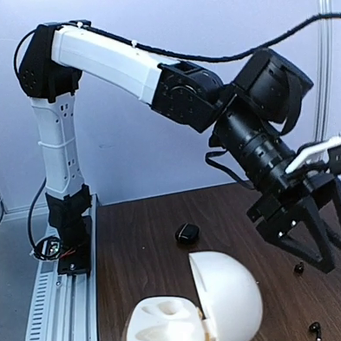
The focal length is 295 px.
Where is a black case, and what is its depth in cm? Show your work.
Pixel: (188, 232)
Endpoints: (175, 233), (199, 236)
Size in the image = √((199 − 175)² + (236 − 233)²) = 24 px
Actual size ≈ 5.0 cm
Distance from the camera = focal length × actual size / size in the image = 295 × 5.0 / 24 = 61.5 cm
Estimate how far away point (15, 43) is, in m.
0.571
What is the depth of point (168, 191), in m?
0.858
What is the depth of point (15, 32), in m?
0.558
